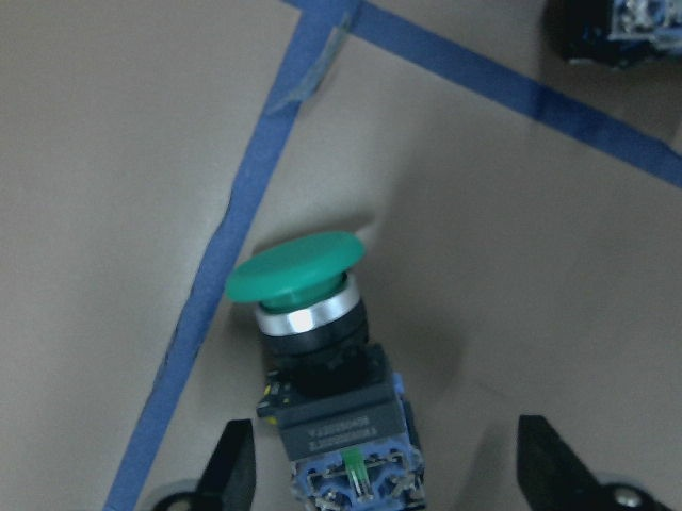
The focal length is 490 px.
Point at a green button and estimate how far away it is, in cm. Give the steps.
Position in the image: (296, 274)
Edge pixels: (232, 299), (362, 247)
Apparent size = sqrt((362 - 232)**2 + (299 - 247)**2) = 140 px
Real size ~ 3.5 cm
Distance = focal length * real size / apparent size = 490 * 3.5 / 140 = 12.2 cm
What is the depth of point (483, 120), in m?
0.145
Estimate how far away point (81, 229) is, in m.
0.153
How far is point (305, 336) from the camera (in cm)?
12.4
